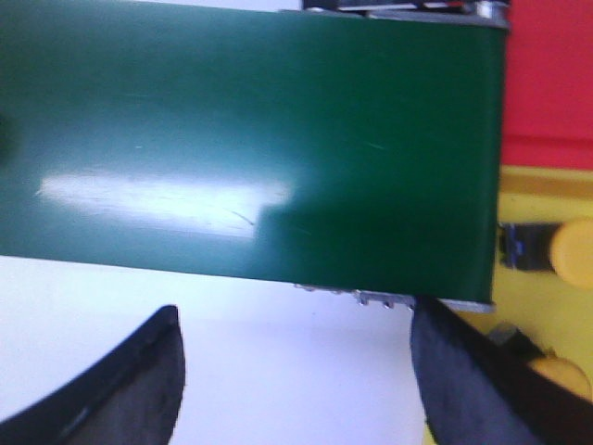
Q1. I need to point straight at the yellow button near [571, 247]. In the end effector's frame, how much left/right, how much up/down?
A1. Right: 14.4 centimetres and down: 3.3 centimetres

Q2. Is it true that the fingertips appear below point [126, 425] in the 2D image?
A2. No

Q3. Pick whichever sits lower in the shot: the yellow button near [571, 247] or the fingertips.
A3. The fingertips

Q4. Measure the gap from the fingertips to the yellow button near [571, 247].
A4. Approximately 19.4 centimetres

